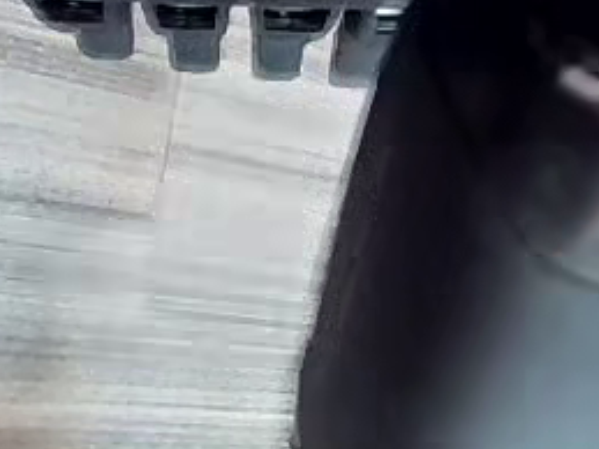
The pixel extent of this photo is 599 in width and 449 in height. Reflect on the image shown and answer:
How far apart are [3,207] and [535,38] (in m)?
0.542

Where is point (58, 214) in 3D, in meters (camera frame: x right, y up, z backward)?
(-0.193, 0.008, -0.543)

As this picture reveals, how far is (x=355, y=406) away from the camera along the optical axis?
58 millimetres

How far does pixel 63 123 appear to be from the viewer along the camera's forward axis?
53.8 centimetres

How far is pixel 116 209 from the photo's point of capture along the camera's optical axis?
1.834 feet

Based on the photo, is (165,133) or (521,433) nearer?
(521,433)

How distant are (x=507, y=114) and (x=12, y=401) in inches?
22.50

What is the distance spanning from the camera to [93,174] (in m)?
0.549

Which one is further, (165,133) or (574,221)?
(165,133)

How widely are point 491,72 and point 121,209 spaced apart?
537 mm

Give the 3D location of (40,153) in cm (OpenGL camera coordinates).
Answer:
(-20.6, 5.6, -53.3)

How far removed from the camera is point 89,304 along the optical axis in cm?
55.8

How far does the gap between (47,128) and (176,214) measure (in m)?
0.126

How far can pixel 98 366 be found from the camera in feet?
1.854

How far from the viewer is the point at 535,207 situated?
0.148ft

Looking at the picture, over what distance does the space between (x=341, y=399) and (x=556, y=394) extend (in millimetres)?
17

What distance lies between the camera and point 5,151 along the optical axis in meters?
0.524

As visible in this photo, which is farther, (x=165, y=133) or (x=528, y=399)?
(x=165, y=133)

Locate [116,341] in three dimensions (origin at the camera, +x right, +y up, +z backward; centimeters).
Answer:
(-15.0, -9.5, -56.9)

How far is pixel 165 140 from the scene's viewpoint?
568 mm

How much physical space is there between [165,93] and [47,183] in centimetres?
12.1
